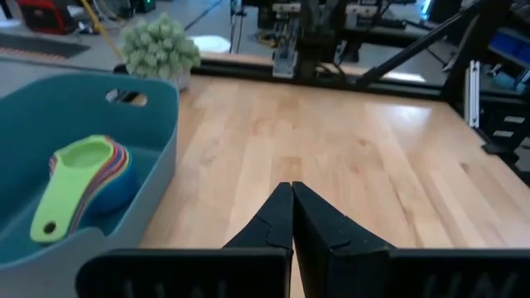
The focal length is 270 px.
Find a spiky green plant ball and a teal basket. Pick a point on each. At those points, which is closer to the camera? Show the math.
Spiky green plant ball: pixel (161, 54), depth ~ 49.8 cm
Teal basket: pixel (60, 111), depth ~ 36.4 cm
Depths: 36.4 < 49.8
Answer: teal basket
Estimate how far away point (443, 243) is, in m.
0.332
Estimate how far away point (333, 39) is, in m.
0.623
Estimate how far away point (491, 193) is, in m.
0.414
